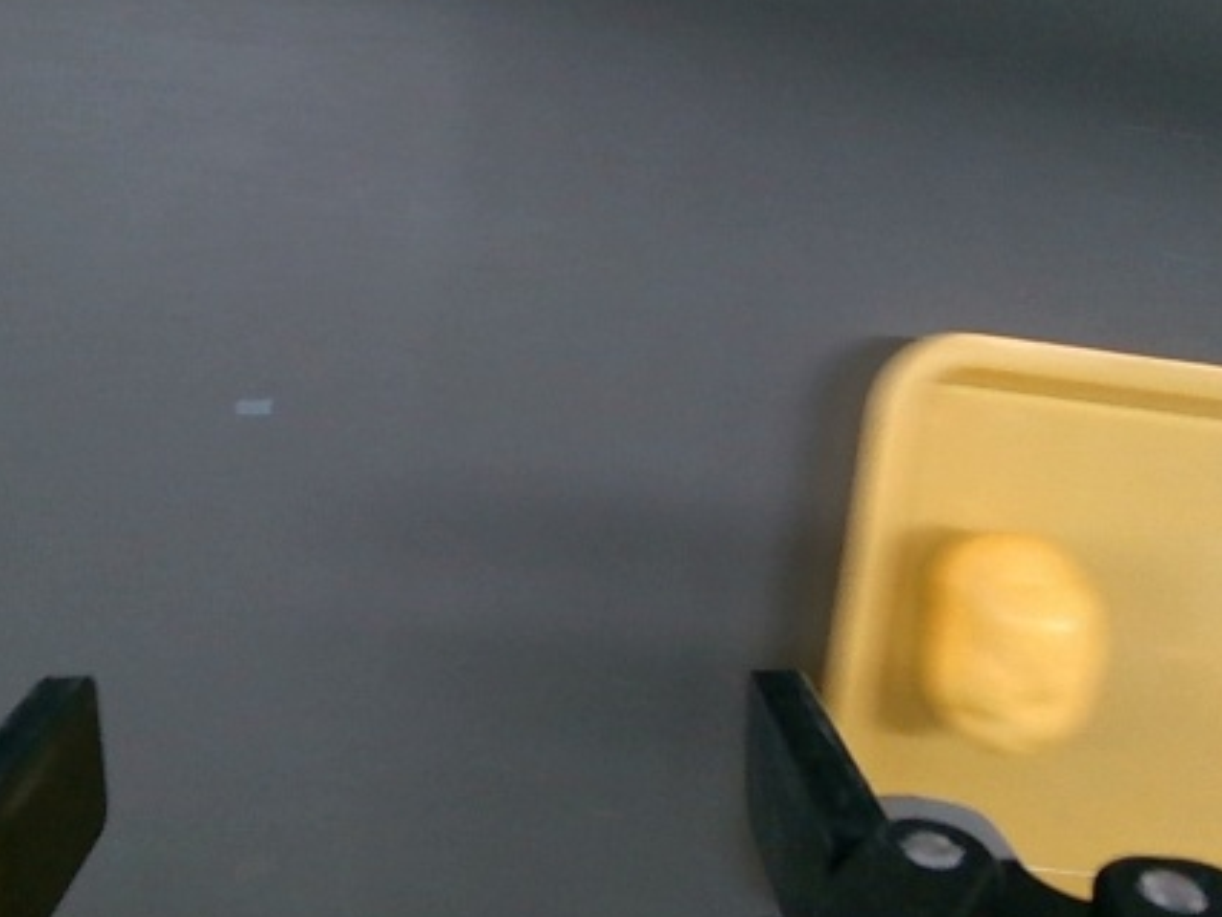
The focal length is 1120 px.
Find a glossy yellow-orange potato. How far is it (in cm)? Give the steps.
Position in the image: (1016, 616)
Edge pixels: (1013, 536), (1013, 751)
Apparent size = 751 - 536 = 215 px
True size ≈ 8.7 cm
Depth = focal length · true size / apparent size = 1120 · 8.7 / 215 = 45.3 cm
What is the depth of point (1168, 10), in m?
0.485
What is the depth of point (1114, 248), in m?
0.491
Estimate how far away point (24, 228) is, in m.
0.466
